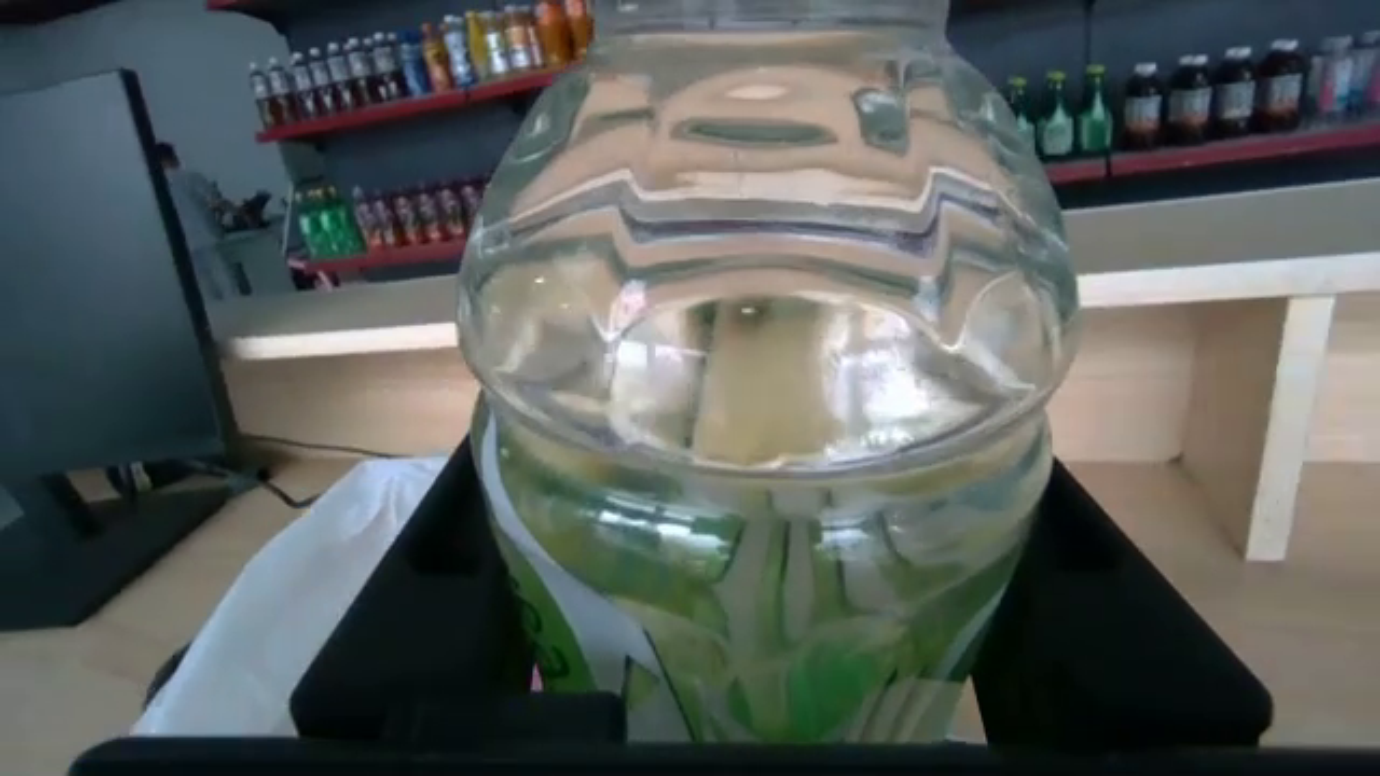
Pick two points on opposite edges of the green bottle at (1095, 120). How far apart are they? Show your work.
True size ≈ 18.0 cm
Endpoints: (1095, 65), (1095, 154)
Apparent size = 154 - 65 = 89 px
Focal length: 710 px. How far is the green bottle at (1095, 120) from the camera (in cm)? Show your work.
Distance = focal length * true size / apparent size = 710 * 18.0 / 89 = 143.6 cm
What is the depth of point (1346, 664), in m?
0.322
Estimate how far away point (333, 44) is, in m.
1.896
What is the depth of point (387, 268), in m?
1.801
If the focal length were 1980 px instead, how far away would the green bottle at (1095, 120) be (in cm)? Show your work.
Distance = focal length * true size / apparent size = 1980 * 18.0 / 89 = 400.4 cm
